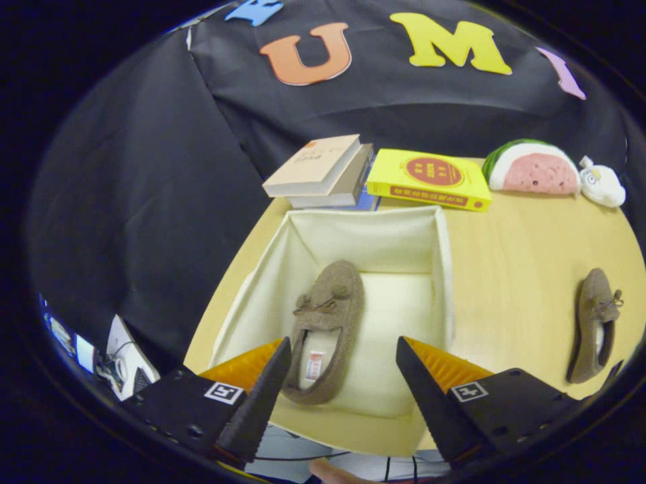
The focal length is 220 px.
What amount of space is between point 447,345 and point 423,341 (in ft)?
0.435

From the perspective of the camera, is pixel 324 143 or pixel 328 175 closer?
pixel 328 175

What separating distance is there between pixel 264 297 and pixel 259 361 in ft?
0.378

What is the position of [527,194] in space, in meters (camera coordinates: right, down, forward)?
(0.499, -0.143, 0.340)

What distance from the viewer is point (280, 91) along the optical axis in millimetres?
598

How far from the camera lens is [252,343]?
19.0 centimetres

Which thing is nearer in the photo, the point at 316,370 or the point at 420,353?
the point at 420,353

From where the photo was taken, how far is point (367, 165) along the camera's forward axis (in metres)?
0.514

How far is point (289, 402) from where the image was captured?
0.204 m

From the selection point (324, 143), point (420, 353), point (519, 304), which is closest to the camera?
point (420, 353)

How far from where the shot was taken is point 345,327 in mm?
234

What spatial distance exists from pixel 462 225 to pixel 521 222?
148 mm

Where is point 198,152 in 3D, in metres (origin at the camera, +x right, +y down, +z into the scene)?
(-0.508, -0.399, 0.679)

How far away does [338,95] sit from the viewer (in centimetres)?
57.2

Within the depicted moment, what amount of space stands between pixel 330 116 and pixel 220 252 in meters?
0.743

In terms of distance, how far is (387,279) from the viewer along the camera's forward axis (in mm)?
310

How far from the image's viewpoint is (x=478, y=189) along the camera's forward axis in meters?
0.350

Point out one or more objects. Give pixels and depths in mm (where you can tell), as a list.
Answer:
- watermelon-slice toy (533, 168)
- storage box (445, 269): 157 mm
- yellow book (428, 178): 391 mm
- light wooden table (519, 255): 258 mm
- small white toy (601, 185)
